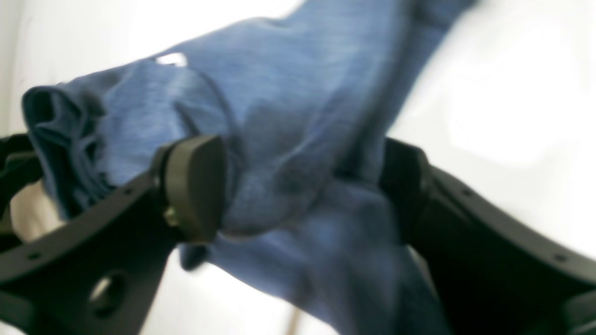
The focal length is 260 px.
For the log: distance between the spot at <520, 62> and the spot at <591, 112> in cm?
3.2
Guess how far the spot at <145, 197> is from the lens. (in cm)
7.1
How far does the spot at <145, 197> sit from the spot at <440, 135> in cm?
12.4
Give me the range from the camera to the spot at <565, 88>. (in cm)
9.9
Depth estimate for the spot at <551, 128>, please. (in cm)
10.1
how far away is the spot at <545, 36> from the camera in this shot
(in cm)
10.2
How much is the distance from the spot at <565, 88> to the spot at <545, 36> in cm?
2.3
